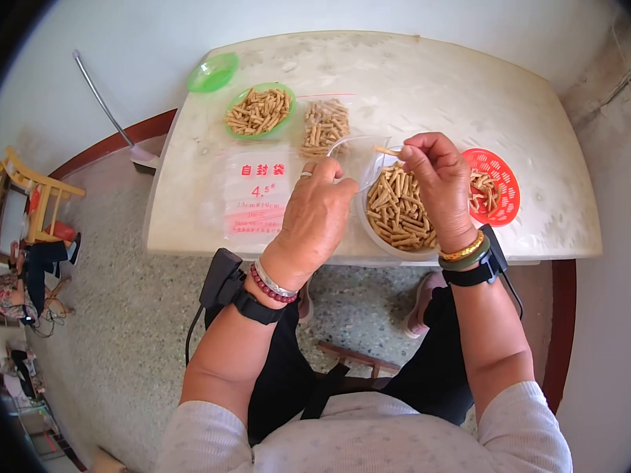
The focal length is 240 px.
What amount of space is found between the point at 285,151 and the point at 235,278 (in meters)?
0.30

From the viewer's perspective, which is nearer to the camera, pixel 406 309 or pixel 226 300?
pixel 226 300

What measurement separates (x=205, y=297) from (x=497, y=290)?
35.5cm

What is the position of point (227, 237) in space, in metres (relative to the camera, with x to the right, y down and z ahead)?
(-0.170, 0.000, 0.446)

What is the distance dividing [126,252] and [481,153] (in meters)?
1.49

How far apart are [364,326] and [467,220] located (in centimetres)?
67.0

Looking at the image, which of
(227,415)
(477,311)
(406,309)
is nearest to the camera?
(227,415)

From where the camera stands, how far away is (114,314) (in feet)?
3.13

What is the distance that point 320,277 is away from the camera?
2.799ft

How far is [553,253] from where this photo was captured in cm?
37.8

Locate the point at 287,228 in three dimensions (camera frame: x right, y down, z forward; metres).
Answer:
(-0.030, -0.009, 0.264)

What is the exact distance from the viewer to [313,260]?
9.93 inches

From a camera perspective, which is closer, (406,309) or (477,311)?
(477,311)

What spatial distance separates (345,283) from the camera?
85.0 cm

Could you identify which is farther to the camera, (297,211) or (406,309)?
(406,309)

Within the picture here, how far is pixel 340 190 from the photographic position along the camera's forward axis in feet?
0.84

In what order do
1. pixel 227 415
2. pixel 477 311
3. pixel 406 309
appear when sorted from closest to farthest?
pixel 227 415
pixel 477 311
pixel 406 309

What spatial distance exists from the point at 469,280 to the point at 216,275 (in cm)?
29.8

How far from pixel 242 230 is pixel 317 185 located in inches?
9.65

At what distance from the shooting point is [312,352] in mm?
816

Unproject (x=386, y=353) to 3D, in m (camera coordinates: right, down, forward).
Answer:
(0.253, 0.427, 0.788)

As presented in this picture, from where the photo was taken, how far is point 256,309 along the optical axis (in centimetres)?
25.7

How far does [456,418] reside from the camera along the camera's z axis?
288 mm
